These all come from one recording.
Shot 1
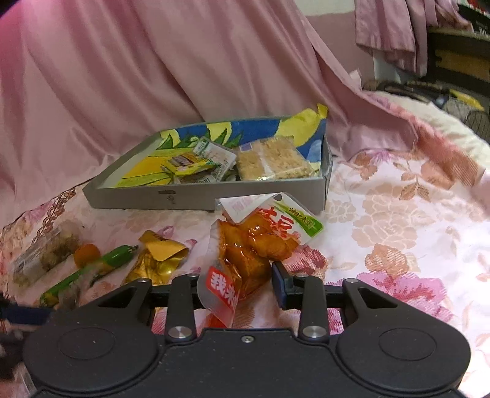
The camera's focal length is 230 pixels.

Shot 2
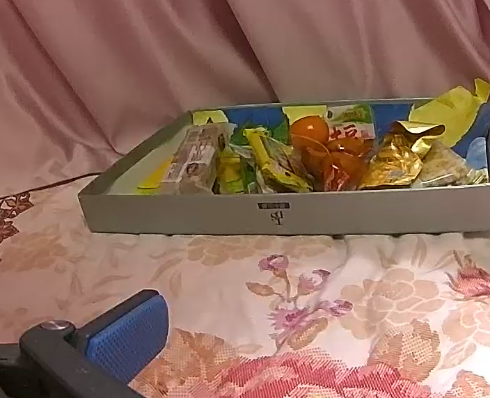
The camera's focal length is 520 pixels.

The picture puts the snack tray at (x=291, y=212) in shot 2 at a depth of 0.379 meters.
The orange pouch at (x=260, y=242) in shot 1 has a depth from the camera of 0.129 meters.
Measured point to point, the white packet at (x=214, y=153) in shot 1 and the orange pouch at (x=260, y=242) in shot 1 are 0.216 meters apart.
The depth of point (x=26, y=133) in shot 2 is 0.627 meters.
